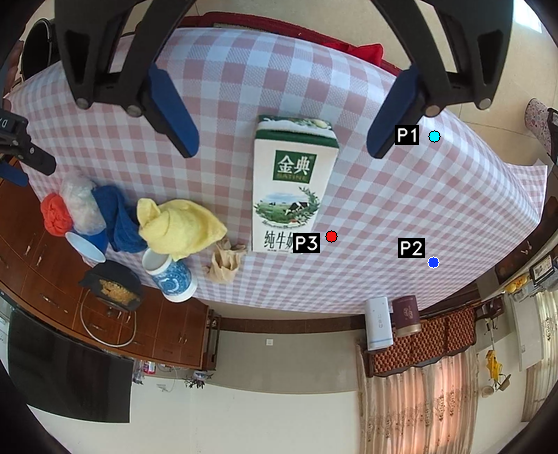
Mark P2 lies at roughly 324 mm from the camera.
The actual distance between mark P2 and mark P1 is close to 282 mm.
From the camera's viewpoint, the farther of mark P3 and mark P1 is mark P3.
